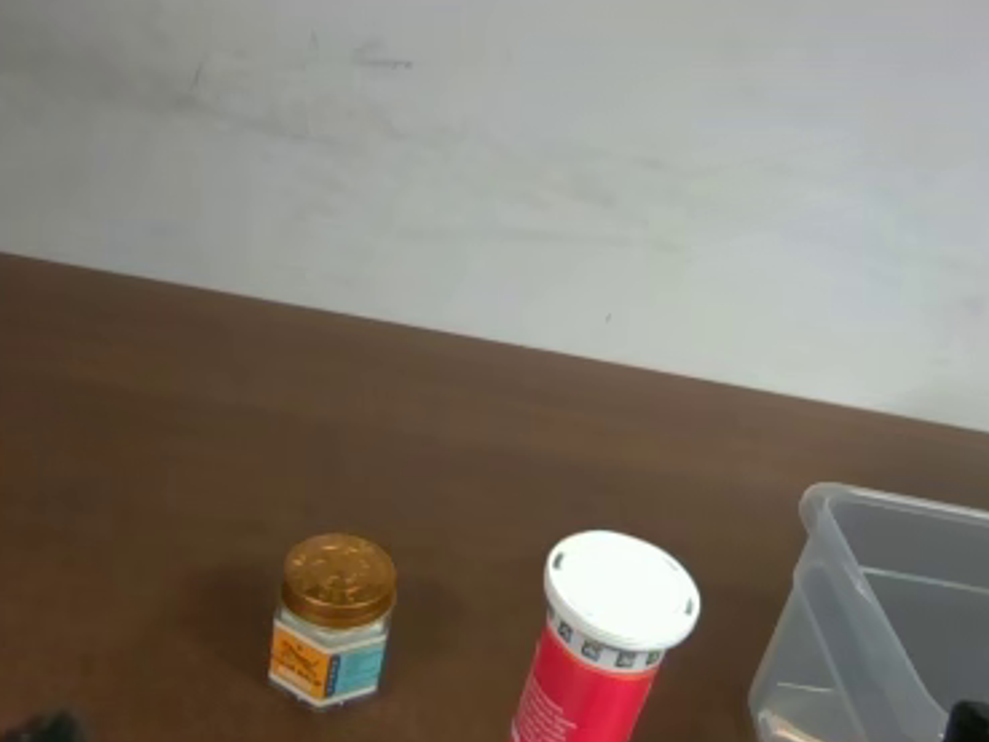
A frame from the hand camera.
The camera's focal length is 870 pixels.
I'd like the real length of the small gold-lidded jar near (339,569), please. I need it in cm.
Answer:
Around 6.2 cm long.
